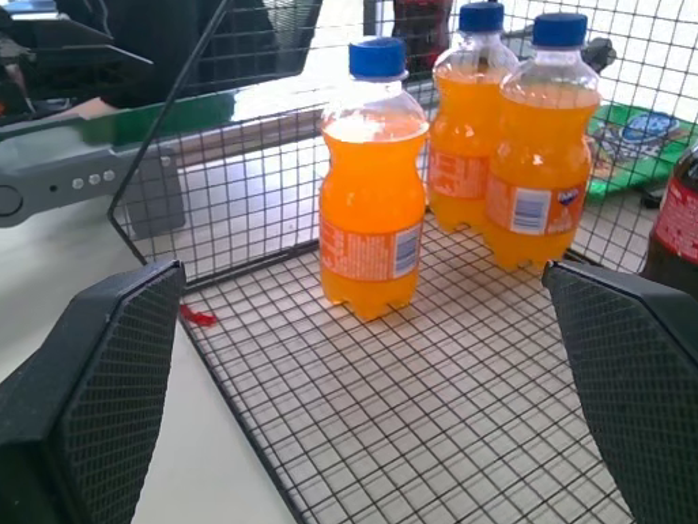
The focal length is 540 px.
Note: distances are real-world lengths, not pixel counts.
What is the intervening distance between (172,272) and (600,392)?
0.234 feet

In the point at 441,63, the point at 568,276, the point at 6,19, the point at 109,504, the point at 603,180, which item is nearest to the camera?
the point at 109,504

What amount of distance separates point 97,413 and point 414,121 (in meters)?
0.249

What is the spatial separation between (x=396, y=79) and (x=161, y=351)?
8.79 inches

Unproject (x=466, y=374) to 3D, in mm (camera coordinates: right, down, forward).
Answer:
(63, 61, 299)

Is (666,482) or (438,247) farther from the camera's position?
(438,247)

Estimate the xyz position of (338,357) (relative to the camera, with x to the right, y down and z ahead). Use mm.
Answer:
(-7, 54, 311)

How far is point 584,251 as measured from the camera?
1.302 feet

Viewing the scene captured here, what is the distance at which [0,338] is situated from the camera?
32.9cm

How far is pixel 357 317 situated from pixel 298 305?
39 mm

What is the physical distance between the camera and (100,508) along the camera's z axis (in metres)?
0.063

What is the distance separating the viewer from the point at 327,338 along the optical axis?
324mm

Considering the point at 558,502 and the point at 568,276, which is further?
the point at 558,502

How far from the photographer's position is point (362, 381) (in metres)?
0.295

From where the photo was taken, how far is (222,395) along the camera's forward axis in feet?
0.942

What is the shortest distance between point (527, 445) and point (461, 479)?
0.125 feet

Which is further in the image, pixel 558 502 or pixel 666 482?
pixel 558 502

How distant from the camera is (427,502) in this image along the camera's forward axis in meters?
0.235

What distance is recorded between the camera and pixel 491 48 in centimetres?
35.7

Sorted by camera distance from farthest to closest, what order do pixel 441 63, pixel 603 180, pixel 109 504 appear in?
pixel 603 180 → pixel 441 63 → pixel 109 504

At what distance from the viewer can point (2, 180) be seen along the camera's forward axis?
0.320 metres

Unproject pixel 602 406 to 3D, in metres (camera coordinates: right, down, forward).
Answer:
(0.039, 0.022, 0.086)

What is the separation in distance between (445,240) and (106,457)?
36.2 centimetres
